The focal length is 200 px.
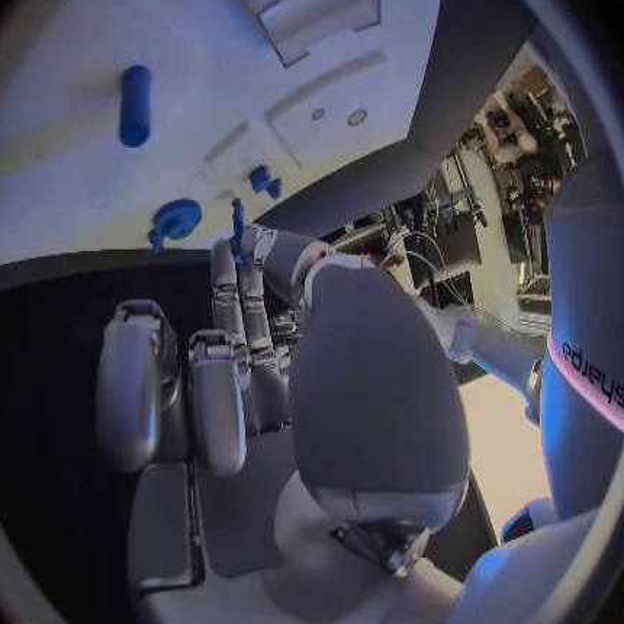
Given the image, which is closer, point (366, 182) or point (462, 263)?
point (366, 182)

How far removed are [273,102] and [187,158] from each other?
0.280ft

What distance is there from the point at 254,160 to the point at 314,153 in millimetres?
77

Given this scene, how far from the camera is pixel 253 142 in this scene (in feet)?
0.512

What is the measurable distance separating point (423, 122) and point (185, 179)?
1.045 feet

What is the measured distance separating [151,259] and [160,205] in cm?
15.9

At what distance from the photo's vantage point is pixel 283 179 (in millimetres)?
243

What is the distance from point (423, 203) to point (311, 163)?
0.709 metres

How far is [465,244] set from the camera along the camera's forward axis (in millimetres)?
1246

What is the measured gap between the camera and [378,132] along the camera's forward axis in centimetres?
21.2

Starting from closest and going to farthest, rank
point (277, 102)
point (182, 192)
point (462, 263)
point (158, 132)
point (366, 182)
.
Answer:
point (158, 132) < point (277, 102) < point (182, 192) < point (366, 182) < point (462, 263)

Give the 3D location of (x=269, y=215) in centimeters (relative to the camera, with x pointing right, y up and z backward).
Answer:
(-7.9, 14.6, -34.5)

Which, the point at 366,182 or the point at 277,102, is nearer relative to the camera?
the point at 277,102

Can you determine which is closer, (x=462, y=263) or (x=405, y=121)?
(x=405, y=121)

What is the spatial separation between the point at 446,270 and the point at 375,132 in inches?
59.32

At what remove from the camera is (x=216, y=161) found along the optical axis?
15.6cm

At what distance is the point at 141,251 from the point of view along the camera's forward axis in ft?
0.728

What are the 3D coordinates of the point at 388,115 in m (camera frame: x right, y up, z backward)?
(0.095, 0.187, -0.181)

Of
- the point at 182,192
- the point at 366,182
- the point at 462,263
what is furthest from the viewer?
the point at 462,263

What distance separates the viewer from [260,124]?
0.457 ft

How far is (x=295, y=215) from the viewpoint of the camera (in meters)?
0.402

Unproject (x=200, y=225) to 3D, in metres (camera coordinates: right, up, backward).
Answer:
(-0.166, 0.106, -0.255)

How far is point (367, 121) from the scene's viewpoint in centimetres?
18.2
